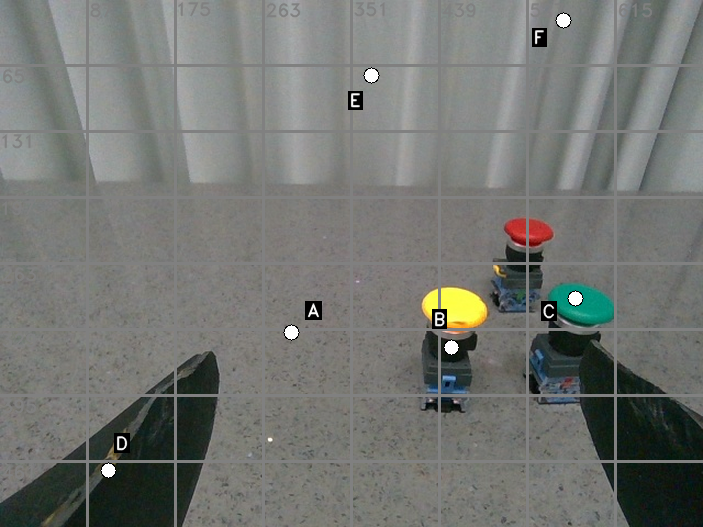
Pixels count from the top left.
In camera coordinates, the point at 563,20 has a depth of fifty-nine centimetres.
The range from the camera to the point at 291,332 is thirty-six centimetres.
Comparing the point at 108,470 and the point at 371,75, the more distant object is the point at 371,75.
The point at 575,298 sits twenty-eight centimetres from the camera.
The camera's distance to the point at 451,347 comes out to twenty-seven centimetres.
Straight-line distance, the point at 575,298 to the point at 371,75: forty-eight centimetres.
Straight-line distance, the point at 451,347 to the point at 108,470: twenty-three centimetres.
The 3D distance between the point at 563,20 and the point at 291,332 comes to fifty-seven centimetres.
